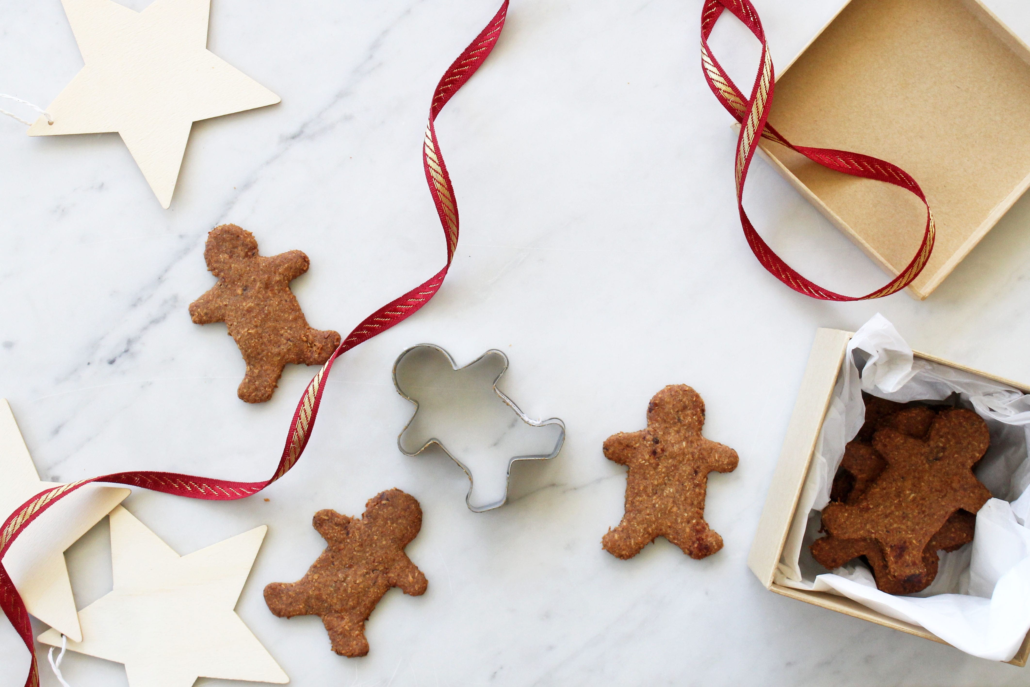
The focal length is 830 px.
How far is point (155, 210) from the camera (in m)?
0.349
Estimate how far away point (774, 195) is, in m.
0.344
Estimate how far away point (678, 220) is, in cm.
34.4
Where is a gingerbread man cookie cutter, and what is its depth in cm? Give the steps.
Pixel: (470, 420)
Edges: (400, 354), (548, 459)
Span in the image = √((548 − 400)² + (459 − 354)²) = 181 px
Real span ≈ 7.4 cm
Distance from the camera = focal length × real span / span in the image = 830 × 7.4 / 181 = 33.9 cm
